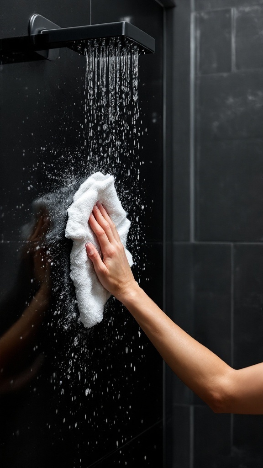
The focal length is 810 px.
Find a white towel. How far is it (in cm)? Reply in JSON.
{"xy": [83, 235], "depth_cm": 144.0}
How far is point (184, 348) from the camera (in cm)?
138.4
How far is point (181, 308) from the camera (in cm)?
202.7
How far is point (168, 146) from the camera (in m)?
1.998
